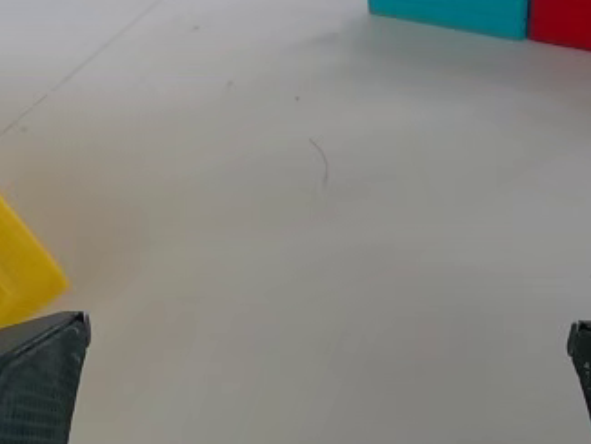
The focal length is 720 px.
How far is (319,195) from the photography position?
244 millimetres

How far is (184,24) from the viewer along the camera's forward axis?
37.3 centimetres

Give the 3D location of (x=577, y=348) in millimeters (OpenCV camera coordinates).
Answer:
(41, 18, 103)

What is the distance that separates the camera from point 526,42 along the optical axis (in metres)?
0.291

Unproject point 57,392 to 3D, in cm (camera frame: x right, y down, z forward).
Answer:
(-2.9, 2.1, 8.5)

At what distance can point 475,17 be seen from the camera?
301 millimetres

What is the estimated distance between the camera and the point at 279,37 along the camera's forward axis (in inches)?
13.36

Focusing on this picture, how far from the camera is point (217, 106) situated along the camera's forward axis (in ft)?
0.997

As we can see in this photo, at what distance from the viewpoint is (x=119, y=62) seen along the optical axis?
1.171 feet

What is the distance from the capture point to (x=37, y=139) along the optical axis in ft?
1.034

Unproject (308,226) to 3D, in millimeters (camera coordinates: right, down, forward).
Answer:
(4, 2, 232)

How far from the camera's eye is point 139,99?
0.324 m
